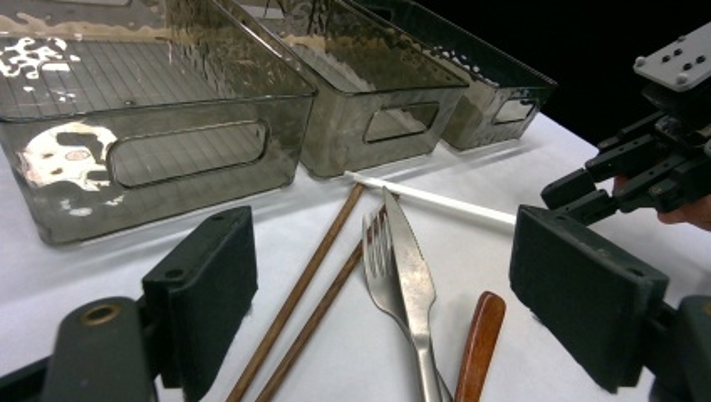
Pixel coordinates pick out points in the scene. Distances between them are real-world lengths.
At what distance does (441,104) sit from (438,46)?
0.266 meters

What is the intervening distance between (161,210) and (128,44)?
0.810 ft

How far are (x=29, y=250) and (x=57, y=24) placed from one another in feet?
0.843

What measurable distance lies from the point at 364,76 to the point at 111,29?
0.268 meters

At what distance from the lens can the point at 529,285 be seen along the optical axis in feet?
0.305

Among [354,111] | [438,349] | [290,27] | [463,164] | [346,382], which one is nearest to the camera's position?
[346,382]

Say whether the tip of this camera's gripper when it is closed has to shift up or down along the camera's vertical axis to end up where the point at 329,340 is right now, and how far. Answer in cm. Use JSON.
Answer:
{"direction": "down", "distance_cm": 6.6}

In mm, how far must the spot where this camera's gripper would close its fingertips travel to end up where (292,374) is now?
103

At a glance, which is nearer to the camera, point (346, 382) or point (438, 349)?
point (346, 382)

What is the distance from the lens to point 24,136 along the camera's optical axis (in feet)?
0.462

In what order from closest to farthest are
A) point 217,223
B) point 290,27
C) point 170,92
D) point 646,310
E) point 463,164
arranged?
1. point 646,310
2. point 217,223
3. point 170,92
4. point 463,164
5. point 290,27

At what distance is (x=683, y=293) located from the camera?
1.038ft

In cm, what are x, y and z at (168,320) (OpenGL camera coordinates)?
(-3.4, -2.2, -6.5)

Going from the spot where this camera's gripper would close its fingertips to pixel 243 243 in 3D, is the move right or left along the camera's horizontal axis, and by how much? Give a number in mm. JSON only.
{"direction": "left", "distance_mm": 37}

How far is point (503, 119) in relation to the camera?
400 millimetres

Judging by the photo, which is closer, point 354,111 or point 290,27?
point 354,111

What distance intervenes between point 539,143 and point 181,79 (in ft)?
1.416

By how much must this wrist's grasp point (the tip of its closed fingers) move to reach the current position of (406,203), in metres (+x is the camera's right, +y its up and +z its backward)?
(0.033, 0.006, -0.185)

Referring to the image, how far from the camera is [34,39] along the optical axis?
1.031 ft

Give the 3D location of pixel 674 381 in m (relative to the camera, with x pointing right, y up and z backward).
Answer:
(0.054, -0.030, -0.061)

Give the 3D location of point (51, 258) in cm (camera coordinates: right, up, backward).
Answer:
(-15.0, -2.8, -17.8)

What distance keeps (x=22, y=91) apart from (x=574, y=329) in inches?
14.01

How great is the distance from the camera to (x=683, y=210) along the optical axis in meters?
0.259

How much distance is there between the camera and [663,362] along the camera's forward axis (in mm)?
64

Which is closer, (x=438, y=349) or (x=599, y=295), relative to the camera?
(x=599, y=295)

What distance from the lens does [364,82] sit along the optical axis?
44.3cm

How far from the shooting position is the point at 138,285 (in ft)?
0.596
